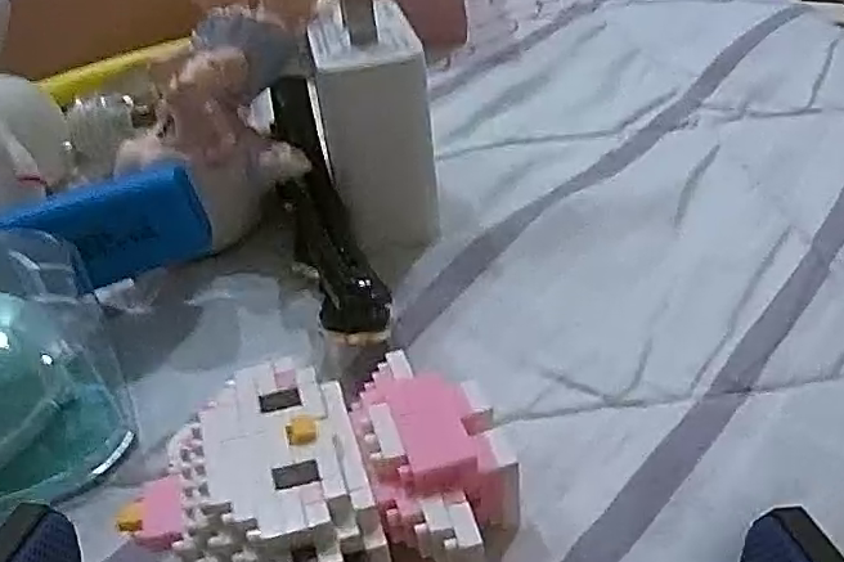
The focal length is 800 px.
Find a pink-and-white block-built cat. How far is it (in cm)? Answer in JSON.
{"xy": [330, 476], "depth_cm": 10.4}
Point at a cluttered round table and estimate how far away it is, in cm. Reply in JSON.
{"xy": [678, 127], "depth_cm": 20.5}
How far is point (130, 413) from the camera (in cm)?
14.8
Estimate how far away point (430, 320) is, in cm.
15.7
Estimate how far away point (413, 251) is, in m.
0.17
